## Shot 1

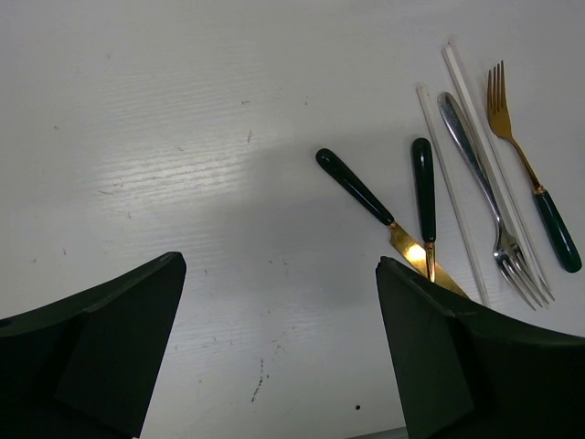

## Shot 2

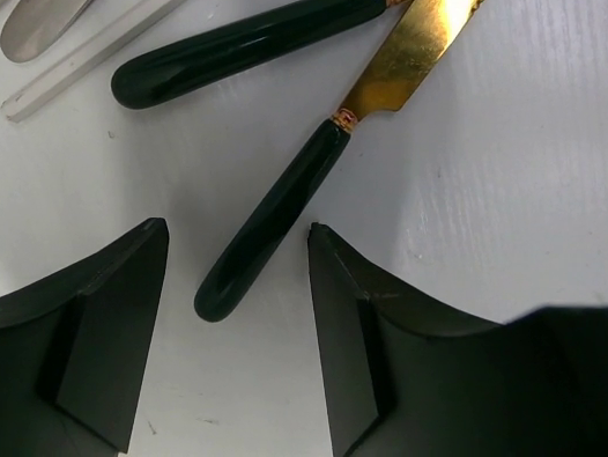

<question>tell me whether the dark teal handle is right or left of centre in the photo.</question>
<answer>left</answer>
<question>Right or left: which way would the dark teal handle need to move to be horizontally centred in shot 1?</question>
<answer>left</answer>
